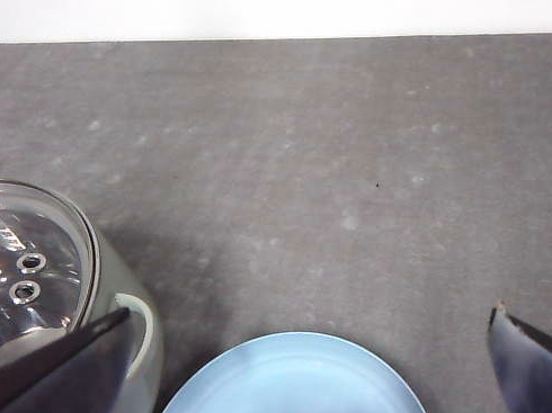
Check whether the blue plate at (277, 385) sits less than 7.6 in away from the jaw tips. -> No.
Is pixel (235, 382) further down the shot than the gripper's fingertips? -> Yes.
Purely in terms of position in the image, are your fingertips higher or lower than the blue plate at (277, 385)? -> Higher.
